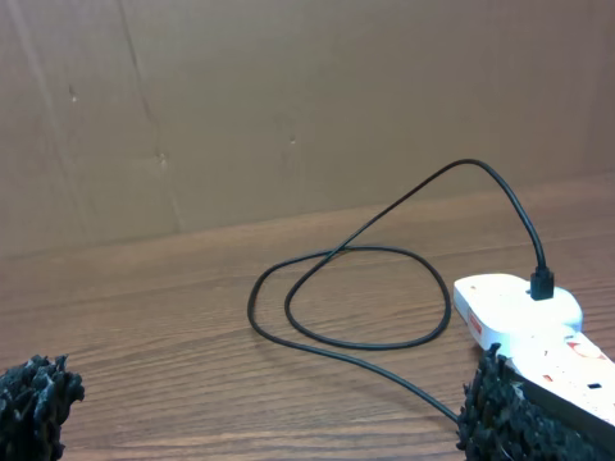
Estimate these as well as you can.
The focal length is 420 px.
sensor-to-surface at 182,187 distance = 609 mm.
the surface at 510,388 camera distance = 84 mm.
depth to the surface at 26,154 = 573 mm.
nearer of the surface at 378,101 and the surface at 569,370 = The surface at 569,370.
